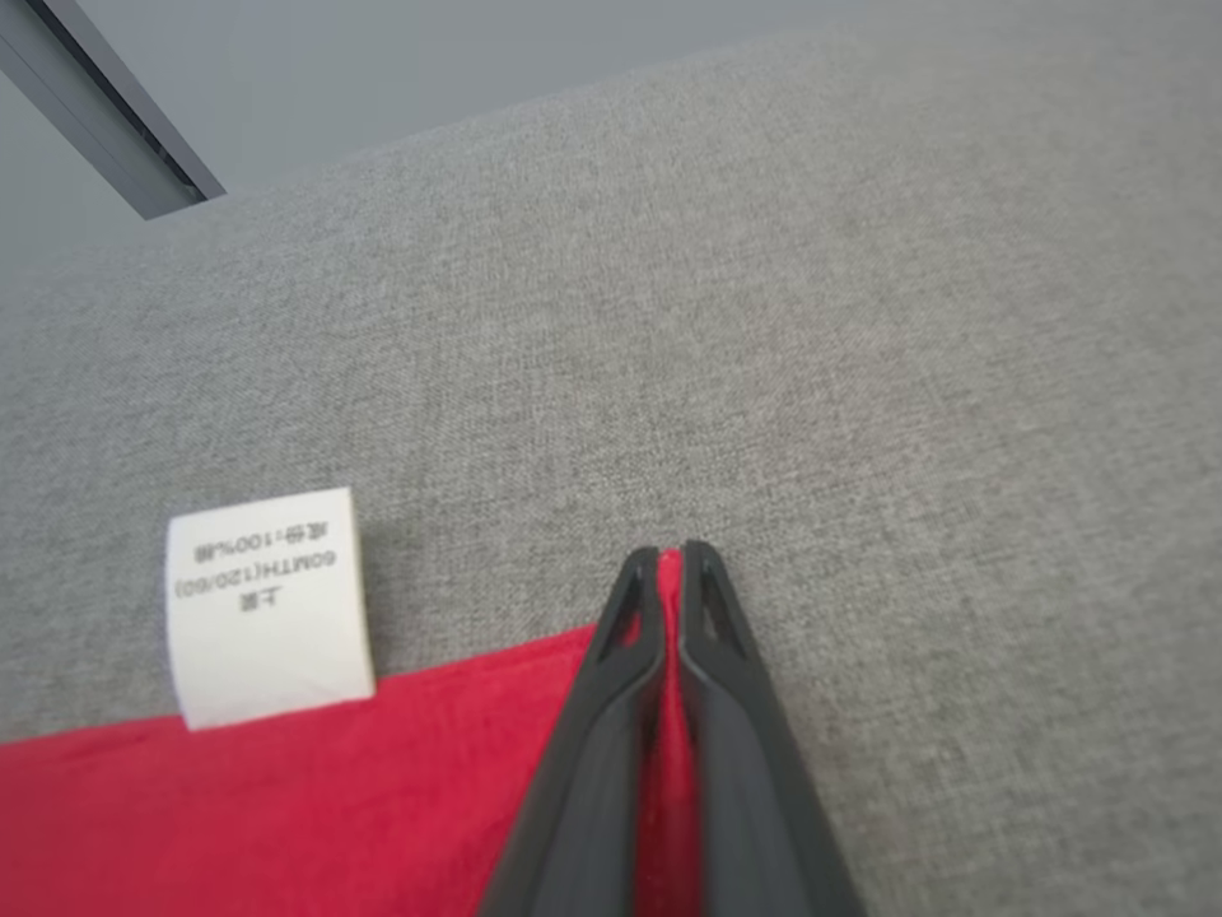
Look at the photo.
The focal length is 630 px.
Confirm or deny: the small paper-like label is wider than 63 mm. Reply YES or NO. NO
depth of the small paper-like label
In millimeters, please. about 85 mm
